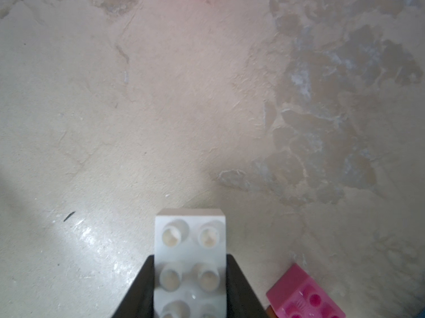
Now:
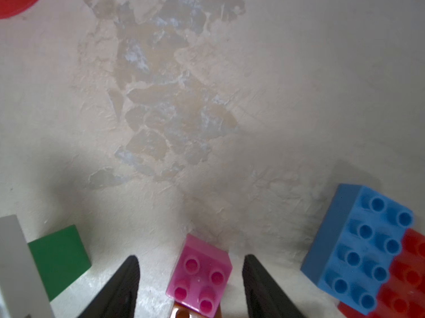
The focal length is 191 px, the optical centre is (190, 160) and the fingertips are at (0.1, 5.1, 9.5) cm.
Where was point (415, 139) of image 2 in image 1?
out of view
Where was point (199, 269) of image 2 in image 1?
[320, 306]
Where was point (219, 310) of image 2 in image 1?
out of view
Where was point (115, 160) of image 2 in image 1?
[250, 168]
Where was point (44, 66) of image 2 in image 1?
[212, 54]
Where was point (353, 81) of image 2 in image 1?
out of view
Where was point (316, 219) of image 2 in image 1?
[421, 302]
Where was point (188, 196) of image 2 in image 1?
[307, 228]
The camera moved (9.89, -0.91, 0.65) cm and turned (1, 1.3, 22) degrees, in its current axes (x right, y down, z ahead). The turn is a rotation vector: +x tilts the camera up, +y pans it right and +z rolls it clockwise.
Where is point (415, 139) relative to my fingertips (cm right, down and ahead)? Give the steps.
Match in image 1: out of view, so can't triangulate
Depth ≈ 13.3 cm
Right of the camera = (x − centre x) × depth / focal length = (415 − 190) × 13.3 / 191 = 15.7 cm
Down from the camera = (y − centre y) × depth / focal length = (139 − 160) × 13.3 / 191 = -1.5 cm
From the fingertips = (right, down, depth) − fingertips = (15.7, -1.5, 13.3) − (0.1, 5.1, 9.5) = (15.6, -6.6, 3.8) cm
Would the fingertips close on that exact spot? no
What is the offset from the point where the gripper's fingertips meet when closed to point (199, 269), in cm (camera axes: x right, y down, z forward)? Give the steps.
Match in image 1: (320, 306)
Lens distortion: small
Without the rotation = (320, 306) rotated by (-1, -1.3, -22) degrees = (360, 250)
Disparity in x = 360 − 199 = 161 px
Pixels from centre = 360 − 190 = 170 px
Depth = (focal length × move right − pixels from centre × move ahead) / disparity = (191 × 9.89 − 170 × 0.65) / 161 = (1888.99 − 110.5) / 161 = 1778.49 / 161 = 11.0 cm
Right of the camera ≈ 0.5 cm
Down from the camera ≈ 5.8 cm
From the fingertips = (right, down, depth) − fingertips = (0.5, 5.8, 11.0) − (0.1, 5.1, 9.5) = (0.4, 0.7, 1.5) cm
Would the fingertips close on that exact spot? maybe
